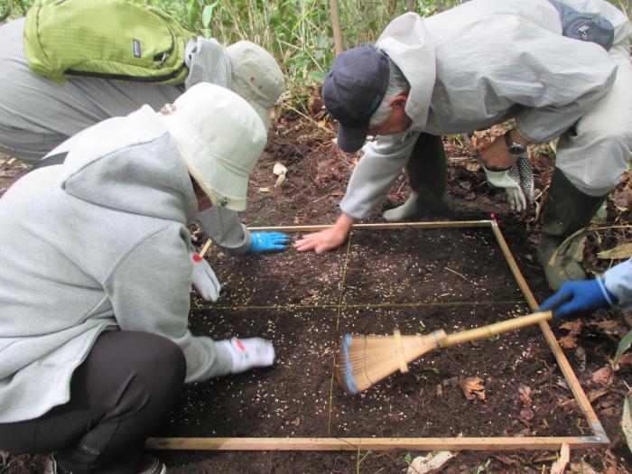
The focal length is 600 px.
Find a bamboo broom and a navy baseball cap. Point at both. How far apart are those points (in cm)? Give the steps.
Bamboo broom: pixel (404, 349), depth ~ 139.8 cm
Navy baseball cap: pixel (355, 92), depth ~ 142.7 cm
Offset in the image plane ~ 62.1 cm
Depth offset = 142.7 - 139.8 = 2.9 cm
Total distance = sqrt(offset in the image plane**2 + depth offset**2) = sqrt(62.1**2 + 2.9**2) = 62.2 cm
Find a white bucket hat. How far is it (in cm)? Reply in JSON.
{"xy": [217, 141], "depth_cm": 123.5}
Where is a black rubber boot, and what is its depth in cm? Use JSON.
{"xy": [562, 226], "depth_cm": 171.9}
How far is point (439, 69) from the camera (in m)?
1.516
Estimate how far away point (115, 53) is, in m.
1.567
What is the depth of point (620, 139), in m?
1.511
